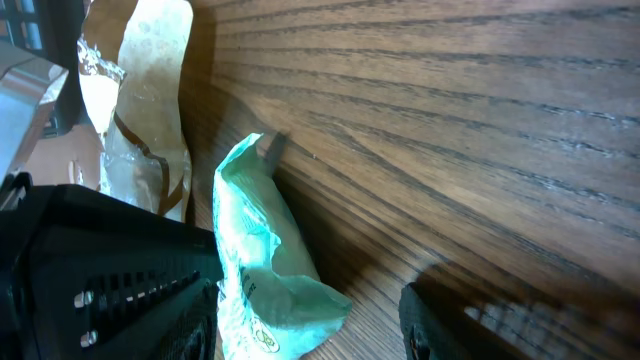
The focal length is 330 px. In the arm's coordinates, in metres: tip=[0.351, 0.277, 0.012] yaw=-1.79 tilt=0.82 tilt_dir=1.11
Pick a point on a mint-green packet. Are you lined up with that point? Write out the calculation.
Mint-green packet: pixel (283, 311)
Going straight down, the gripper lands at: (364, 270)
Gap right in the picture ≈ -0.010 m
Gap up in the picture ≈ -0.008 m
Picture right, in the arm's axes = (cos(yaw), sin(yaw)) = (cos(-1.79), sin(-1.79)) = (-0.217, -0.976)
Picture up, in the arm's axes = (-sin(yaw), cos(yaw)) = (0.976, -0.217)
Move = gap right × picture right + gap up × picture up = -0.010 × (-0.217, -0.976) + (-0.008) × (0.976, -0.217) = (-0.006, 0.011) m
New position = tip + move = (0.351, 0.277) + (-0.006, 0.011) = (0.345, 0.288) m
Distance to move = √((-0.006)² + 0.011²) = 0.013 m
Lined up (within 0.02 m)? 0.013 < 0.02, so yes
